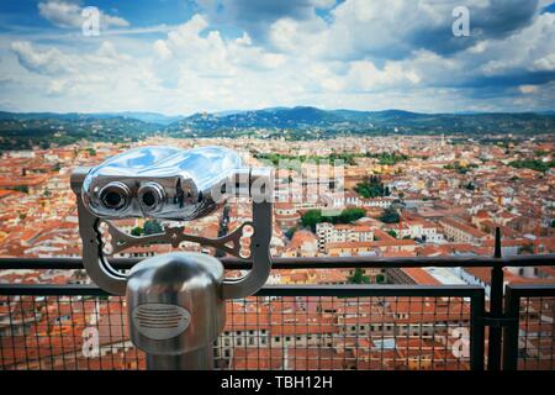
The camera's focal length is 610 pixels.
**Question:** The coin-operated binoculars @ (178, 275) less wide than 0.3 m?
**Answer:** Nope

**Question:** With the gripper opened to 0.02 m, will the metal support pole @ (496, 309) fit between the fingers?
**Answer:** Nope

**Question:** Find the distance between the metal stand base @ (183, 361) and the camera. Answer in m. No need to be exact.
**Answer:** ~1.4 m

